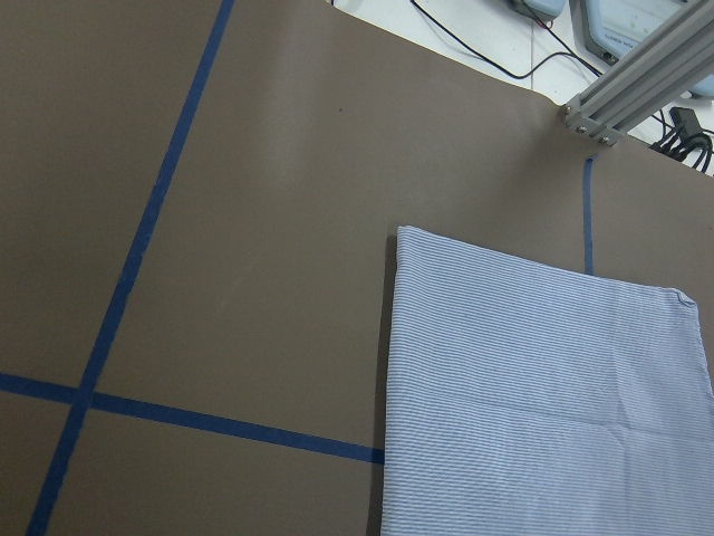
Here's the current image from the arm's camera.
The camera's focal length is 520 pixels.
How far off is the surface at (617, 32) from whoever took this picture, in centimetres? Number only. 81.7
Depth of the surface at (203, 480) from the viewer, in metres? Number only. 0.326
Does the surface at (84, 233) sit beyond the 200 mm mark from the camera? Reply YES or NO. YES.
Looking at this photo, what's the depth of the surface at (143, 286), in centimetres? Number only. 35.3
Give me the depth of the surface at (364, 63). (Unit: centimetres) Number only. 49.7
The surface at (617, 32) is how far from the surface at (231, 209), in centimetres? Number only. 73.7
